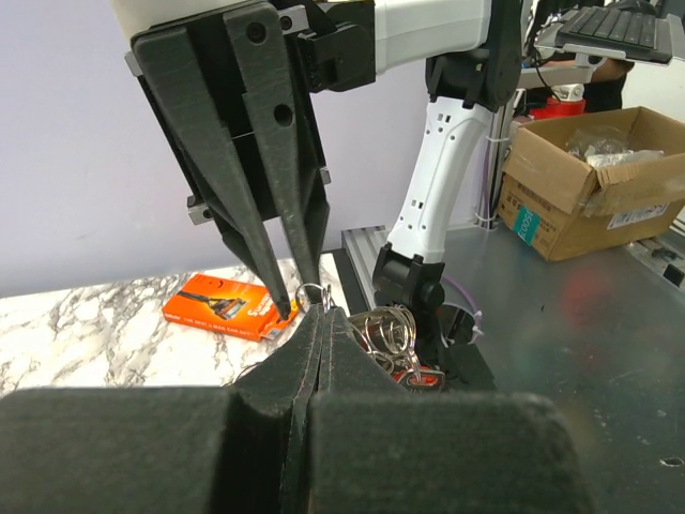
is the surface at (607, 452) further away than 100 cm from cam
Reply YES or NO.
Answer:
NO
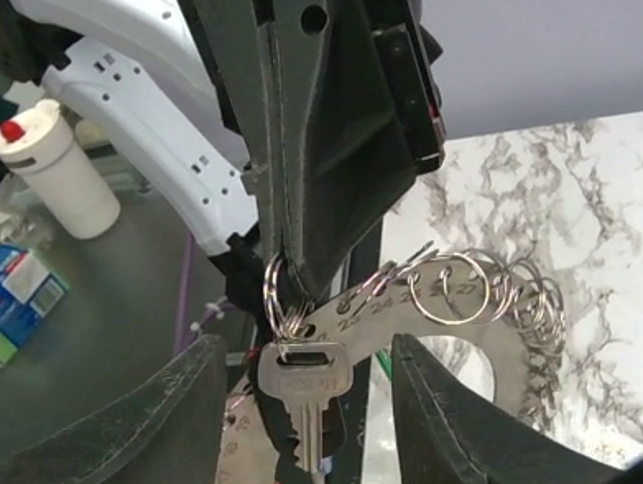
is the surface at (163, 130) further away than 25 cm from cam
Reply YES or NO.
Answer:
YES
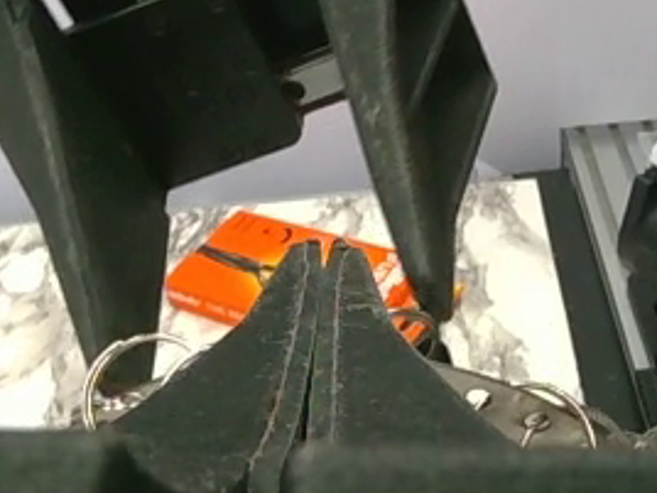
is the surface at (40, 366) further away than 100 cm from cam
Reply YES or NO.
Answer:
NO
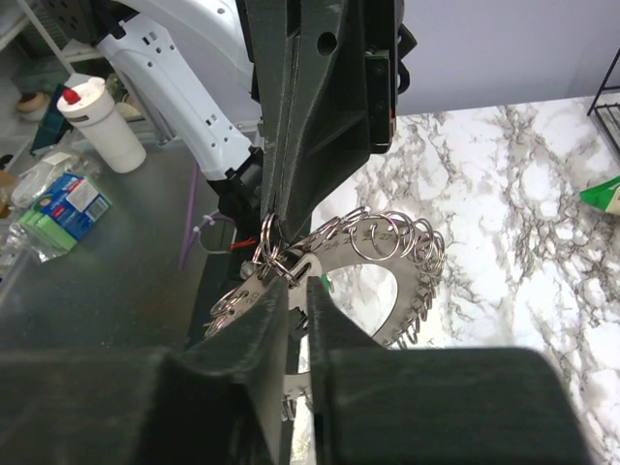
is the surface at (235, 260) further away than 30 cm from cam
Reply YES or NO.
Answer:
YES
